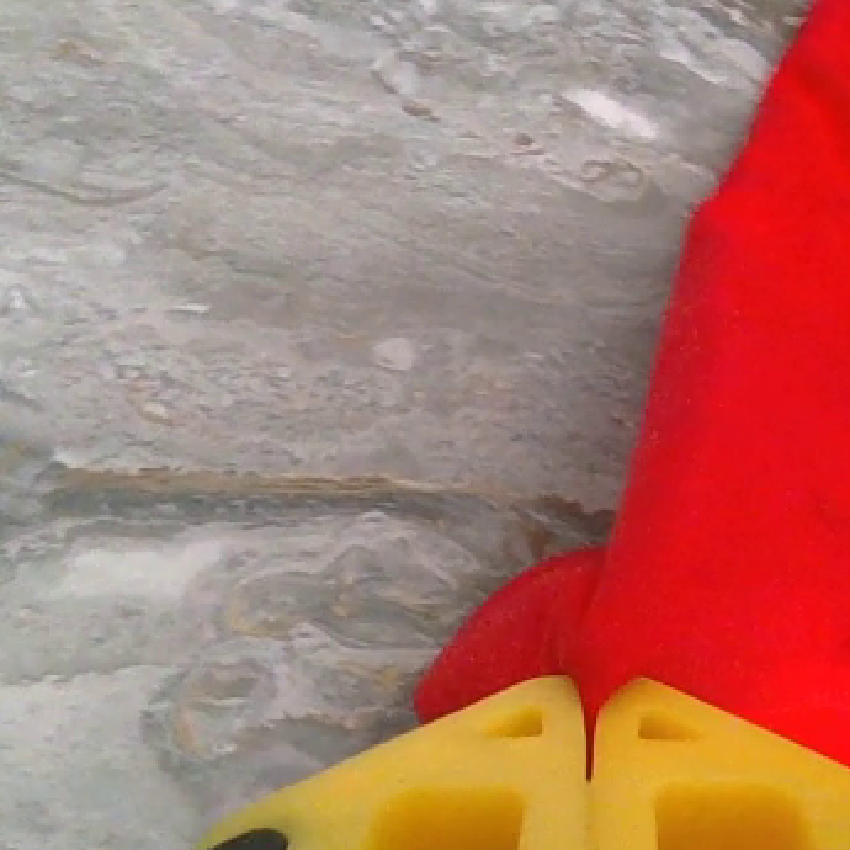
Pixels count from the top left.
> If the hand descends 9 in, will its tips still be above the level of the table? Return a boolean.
false
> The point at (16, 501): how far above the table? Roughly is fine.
It's 0 in up.
